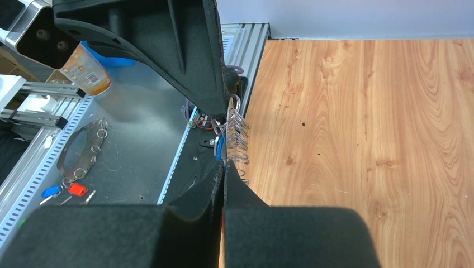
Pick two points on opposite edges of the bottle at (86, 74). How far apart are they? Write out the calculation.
Real span ≈ 8.3 cm
Edges: (78, 85), (97, 61)
Span in the image = sqrt((97 - 78)^2 + (85 - 61)^2) = 31 px
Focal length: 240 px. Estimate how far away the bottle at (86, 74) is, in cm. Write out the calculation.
Depth = focal length * real span / span in the image = 240 * 8.3 / 31 = 64.3 cm
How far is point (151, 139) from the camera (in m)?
0.58
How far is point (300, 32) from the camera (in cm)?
68.8
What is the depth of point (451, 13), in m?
0.54
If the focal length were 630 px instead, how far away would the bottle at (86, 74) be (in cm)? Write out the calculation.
Depth = focal length * real span / span in the image = 630 * 8.3 / 31 = 168.7 cm
